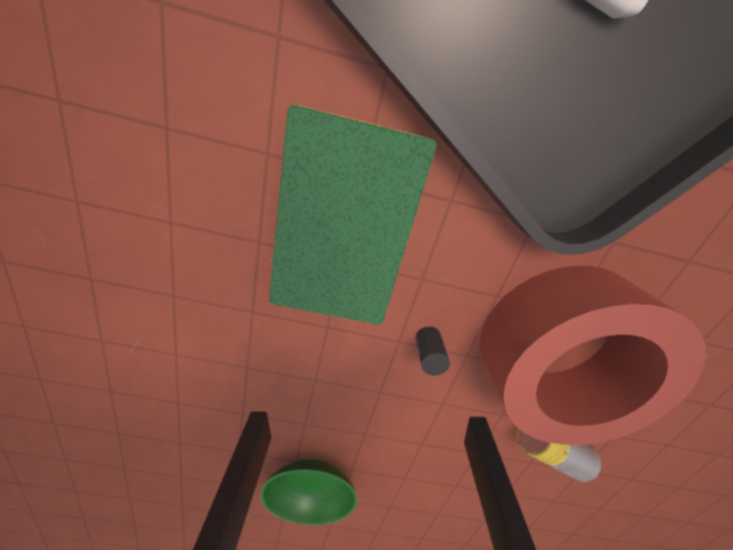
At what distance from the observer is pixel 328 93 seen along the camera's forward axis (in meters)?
0.163

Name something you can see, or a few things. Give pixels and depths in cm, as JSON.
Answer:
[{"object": "battery", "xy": [564, 456], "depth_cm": 24.7}, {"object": "sponge", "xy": [345, 213], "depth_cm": 16.6}, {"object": "bowl", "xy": [309, 493], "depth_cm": 32.0}, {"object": "cap", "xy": [432, 351], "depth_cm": 20.6}]

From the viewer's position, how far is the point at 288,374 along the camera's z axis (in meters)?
0.253

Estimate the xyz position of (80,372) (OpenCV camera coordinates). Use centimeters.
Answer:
(-23.4, 8.0, 25.4)

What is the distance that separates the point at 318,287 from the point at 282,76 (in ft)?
0.373

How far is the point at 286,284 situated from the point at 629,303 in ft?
0.619

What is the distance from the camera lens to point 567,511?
34.1 cm

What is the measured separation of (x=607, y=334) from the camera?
0.567 ft

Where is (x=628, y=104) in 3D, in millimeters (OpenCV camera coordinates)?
(136, -89, 162)

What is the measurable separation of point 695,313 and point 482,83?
22.7cm

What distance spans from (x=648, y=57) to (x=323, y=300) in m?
0.209

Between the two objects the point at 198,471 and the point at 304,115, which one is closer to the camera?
the point at 304,115

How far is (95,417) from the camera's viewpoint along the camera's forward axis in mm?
278

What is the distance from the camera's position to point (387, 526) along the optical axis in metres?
0.358

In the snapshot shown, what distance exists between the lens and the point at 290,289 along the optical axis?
0.613 ft

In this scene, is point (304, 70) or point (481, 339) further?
point (481, 339)

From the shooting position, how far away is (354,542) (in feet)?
1.233

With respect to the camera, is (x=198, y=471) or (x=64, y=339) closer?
(x=64, y=339)
